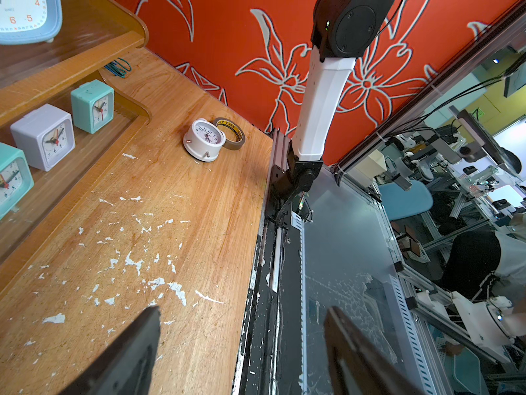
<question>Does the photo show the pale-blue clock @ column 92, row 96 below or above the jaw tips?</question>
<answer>The pale-blue clock @ column 92, row 96 appears above the jaw tips in the photo.</answer>
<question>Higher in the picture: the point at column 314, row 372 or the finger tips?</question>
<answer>In the picture, the finger tips appear higher than the point at column 314, row 372.</answer>
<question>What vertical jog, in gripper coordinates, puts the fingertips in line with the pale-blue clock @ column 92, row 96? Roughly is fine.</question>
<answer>Move the gripper 6 cm up.</answer>
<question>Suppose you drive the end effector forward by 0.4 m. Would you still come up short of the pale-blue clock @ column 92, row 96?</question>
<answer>No</answer>
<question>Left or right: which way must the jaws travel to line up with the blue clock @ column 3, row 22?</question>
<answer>The blue clock @ column 3, row 22? left.</answer>
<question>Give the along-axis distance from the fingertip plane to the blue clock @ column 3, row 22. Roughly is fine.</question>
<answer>Roughly 19 cm.</answer>
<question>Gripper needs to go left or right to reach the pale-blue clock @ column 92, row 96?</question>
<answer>From what I can see, left.</answer>
